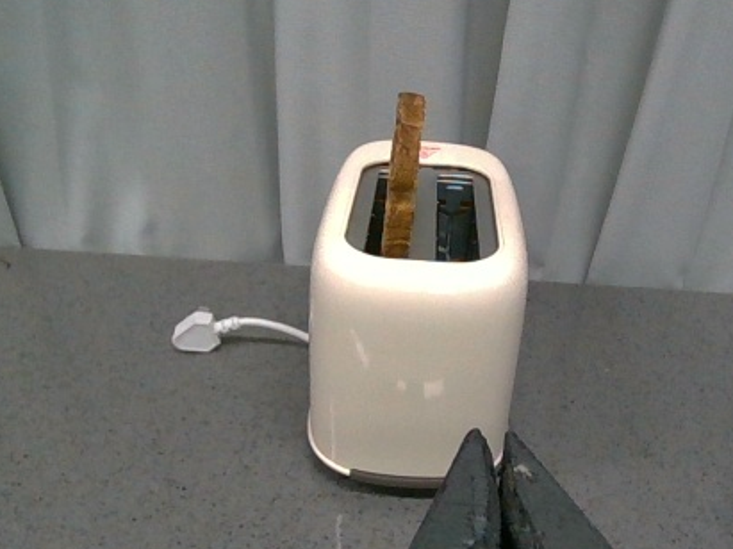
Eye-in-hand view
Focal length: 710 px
Of the point at 573,241 and the point at 594,519, the camera is closer to the point at 594,519.
The point at 719,412 has a depth from the camera of 533 millimeters.
The camera is separated from the point at 148,501 by 452 millimeters.
